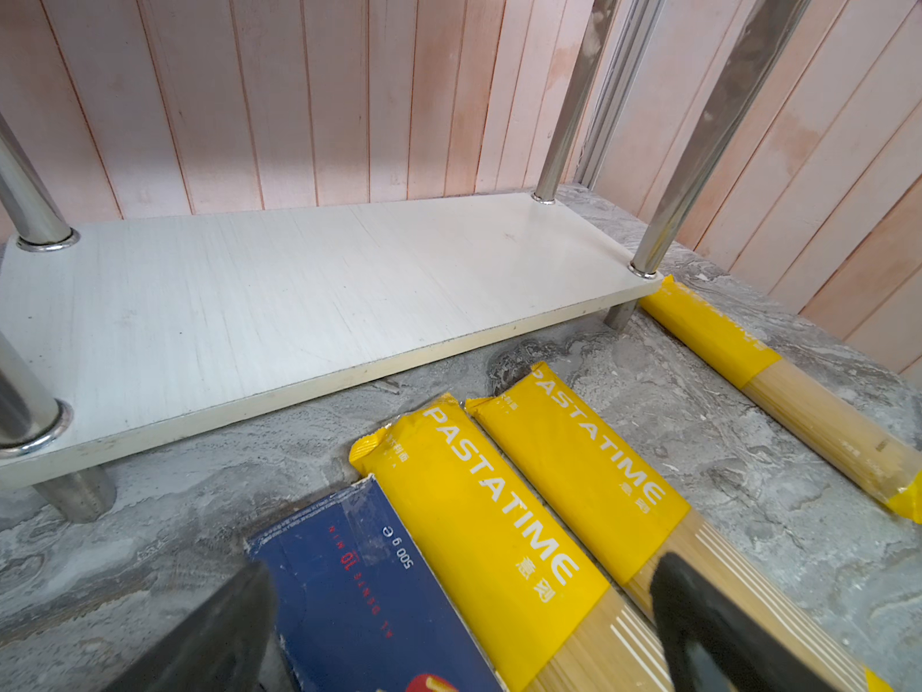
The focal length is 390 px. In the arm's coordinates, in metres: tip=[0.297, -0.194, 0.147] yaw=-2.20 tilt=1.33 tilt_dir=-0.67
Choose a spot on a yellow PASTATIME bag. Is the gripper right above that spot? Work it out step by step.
Yellow PASTATIME bag: at (521, 580)
Where the gripper would land: (422, 682)
Error right in the picture ~ 0.050 m
Error up in the picture ~ 0.044 m
Picture right, in the arm's axes = (cos(yaw), sin(yaw)) = (cos(-2.20), sin(-2.20)) = (-0.589, -0.808)
Picture up, in the arm's axes = (-sin(yaw), cos(yaw)) = (0.808, -0.589)
Move = error right * picture right + error up * picture up = 0.050 * (-0.589, -0.808) + 0.044 * (0.808, -0.589) = (0.006, -0.066) m
New position = tip + move = (0.297, -0.194) + (0.006, -0.066) = (0.303, -0.260) m
Distance to move = sqrt(0.006**2 + (-0.066)**2) = 0.066 m
Lined up (within 0.02 m)? 0.066 >= 0.02, so no
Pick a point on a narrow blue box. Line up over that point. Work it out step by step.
Narrow blue box: at (371, 628)
Where the gripper would land: (422, 682)
Error right in the picture ~ -0.023 m
Error up in the picture ~ 0.018 m
Picture right, in the arm's axes = (cos(yaw), sin(yaw)) = (cos(-2.20), sin(-2.20)) = (-0.589, -0.808)
Picture up, in the arm's axes = (-sin(yaw), cos(yaw)) = (0.808, -0.589)
Move = error right * picture right + error up * picture up = -0.023 * (-0.589, -0.808) + 0.018 * (0.808, -0.589) = (0.028, 0.008) m
New position = tip + move = (0.297, -0.194) + (0.028, 0.008) = (0.325, -0.186) m
Distance to move = sqrt(0.028**2 + 0.008**2) = 0.029 m
Lined up before moving (within 0.02 m)? 0.029 >= 0.02, so no
